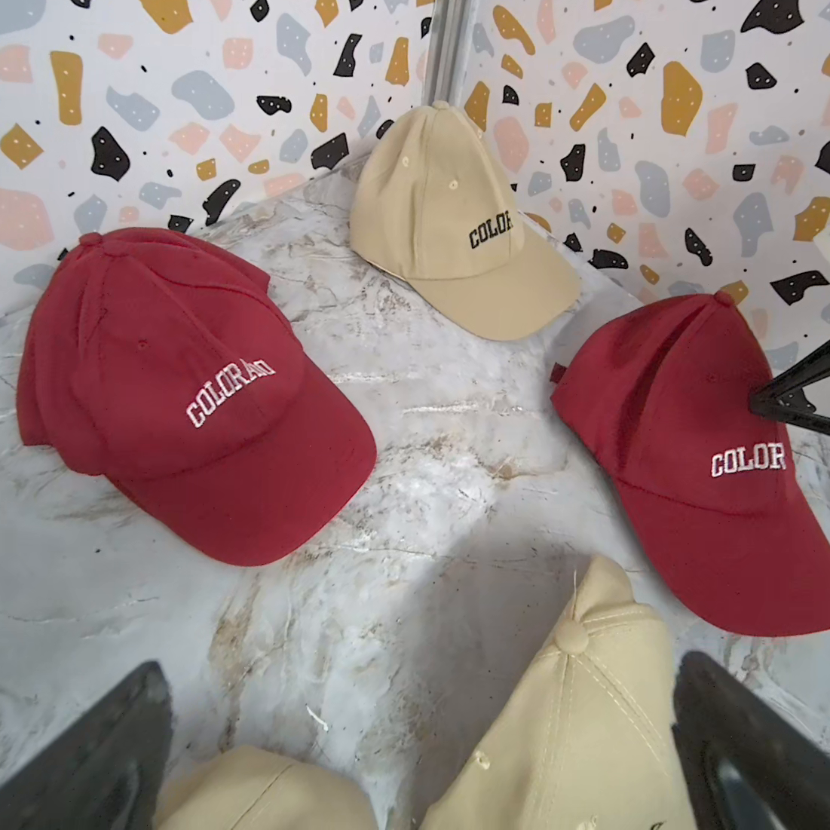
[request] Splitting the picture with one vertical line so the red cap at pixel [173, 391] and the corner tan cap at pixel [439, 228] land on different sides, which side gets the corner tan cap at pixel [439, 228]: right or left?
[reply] right
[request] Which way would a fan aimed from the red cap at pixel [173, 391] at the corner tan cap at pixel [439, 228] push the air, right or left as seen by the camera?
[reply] right
